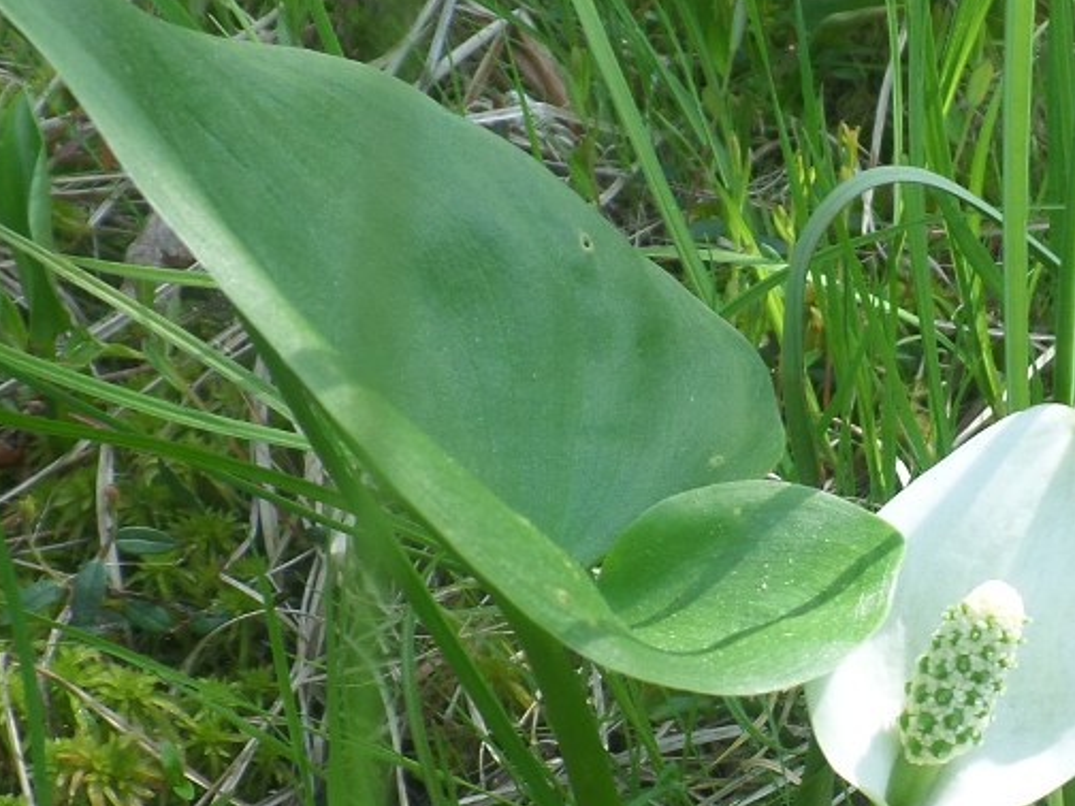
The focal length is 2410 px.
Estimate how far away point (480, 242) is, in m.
0.277
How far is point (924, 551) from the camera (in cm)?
29.2
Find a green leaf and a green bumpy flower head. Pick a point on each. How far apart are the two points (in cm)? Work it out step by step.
Green leaf: pixel (436, 312), depth ≈ 27.4 cm
Green bumpy flower head: pixel (963, 674), depth ≈ 27.8 cm
Gap in the image plane ≈ 7.3 cm
Depth gap = 27.8 - 27.4 = 0.4 cm
Total distance = √(gap in the image plane² + depth gap²) = √(7.3² + 0.4²) = 7.3 cm
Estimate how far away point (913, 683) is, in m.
0.281
